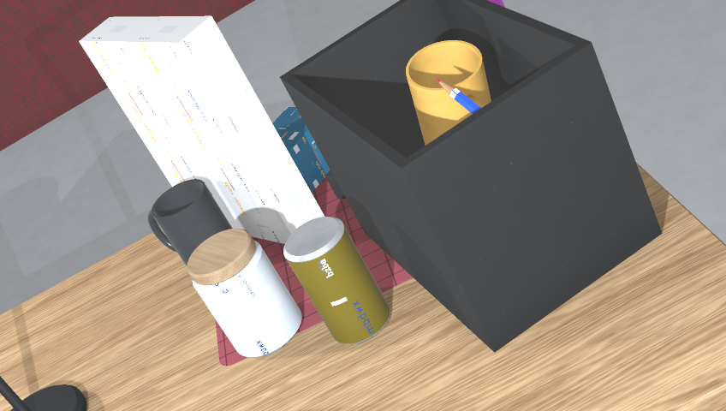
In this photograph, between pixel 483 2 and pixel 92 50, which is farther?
pixel 92 50

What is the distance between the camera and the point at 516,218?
101.3 cm

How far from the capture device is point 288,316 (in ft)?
3.925

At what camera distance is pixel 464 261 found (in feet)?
3.303

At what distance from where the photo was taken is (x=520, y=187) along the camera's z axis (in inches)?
39.49

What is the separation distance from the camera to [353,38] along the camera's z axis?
1.209 meters

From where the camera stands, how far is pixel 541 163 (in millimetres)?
1003

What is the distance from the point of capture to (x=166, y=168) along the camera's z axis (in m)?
1.439

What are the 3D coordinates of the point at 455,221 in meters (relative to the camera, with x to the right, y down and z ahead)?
(0.080, 0.014, 0.988)

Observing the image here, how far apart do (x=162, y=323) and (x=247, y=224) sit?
0.520 feet

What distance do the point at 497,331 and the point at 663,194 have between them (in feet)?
0.765

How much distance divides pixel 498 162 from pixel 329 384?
29.7cm

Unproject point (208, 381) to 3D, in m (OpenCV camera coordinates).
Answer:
(-0.165, 0.187, 1.215)

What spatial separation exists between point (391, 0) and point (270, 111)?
2.198ft

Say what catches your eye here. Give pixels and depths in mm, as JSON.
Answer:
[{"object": "jar", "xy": [244, 293], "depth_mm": 1157}, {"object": "can", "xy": [336, 280], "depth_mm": 1108}]

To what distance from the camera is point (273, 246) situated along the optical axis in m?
1.375

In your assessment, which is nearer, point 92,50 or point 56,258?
point 92,50

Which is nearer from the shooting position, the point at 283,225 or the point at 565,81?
the point at 565,81
